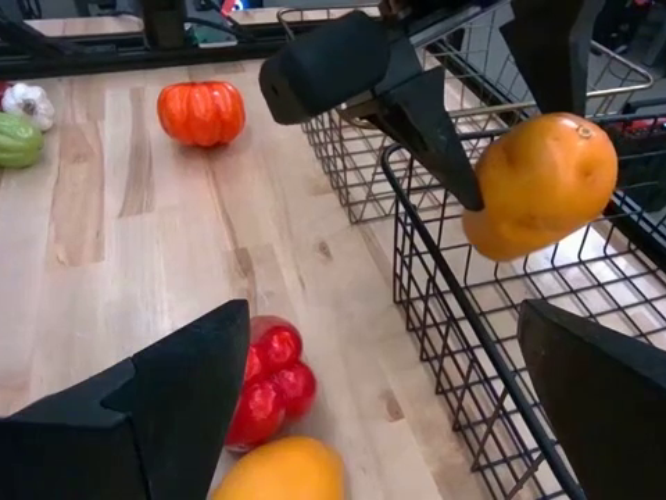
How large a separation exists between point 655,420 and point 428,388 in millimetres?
245

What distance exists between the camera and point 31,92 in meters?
0.455

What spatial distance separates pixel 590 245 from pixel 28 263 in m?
0.471

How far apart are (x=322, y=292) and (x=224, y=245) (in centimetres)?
9.6

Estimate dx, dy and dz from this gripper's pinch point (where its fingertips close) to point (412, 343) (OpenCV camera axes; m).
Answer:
(0.042, 0.049, 0.214)

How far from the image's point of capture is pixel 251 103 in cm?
54.1

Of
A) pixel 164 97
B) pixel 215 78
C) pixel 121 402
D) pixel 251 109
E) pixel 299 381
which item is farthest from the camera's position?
pixel 215 78

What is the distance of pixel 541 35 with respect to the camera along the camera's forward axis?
0.215m

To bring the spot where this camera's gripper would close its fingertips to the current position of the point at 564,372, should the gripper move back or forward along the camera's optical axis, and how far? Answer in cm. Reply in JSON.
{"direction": "back", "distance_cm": 2.2}

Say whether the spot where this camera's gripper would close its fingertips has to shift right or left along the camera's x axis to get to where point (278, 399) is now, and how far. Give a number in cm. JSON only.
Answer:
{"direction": "left", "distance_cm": 4.2}

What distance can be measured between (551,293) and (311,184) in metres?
0.236

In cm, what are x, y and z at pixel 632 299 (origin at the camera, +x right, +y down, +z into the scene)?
(24.5, 4.0, 35.7)

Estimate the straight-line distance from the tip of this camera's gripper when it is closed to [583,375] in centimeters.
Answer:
4.2

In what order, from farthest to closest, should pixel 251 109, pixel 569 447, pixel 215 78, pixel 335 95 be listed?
pixel 215 78 > pixel 251 109 > pixel 335 95 > pixel 569 447

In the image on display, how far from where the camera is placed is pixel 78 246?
374 mm

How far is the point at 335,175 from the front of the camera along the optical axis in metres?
0.451

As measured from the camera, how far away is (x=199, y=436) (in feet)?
0.262

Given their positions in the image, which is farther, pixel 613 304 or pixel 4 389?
pixel 613 304

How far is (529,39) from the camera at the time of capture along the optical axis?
0.729 ft

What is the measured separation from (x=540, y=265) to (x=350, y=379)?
19.6 centimetres

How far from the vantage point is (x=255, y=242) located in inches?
15.14

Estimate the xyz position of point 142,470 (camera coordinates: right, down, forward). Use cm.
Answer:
(-2.6, 3.0, 6.3)

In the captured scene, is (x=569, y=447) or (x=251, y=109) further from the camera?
(x=251, y=109)

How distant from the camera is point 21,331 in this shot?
31.9 cm

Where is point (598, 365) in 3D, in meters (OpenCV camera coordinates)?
(0.046, 0.020, 0.076)

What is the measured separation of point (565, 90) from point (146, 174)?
0.370 metres

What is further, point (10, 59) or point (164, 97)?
point (10, 59)
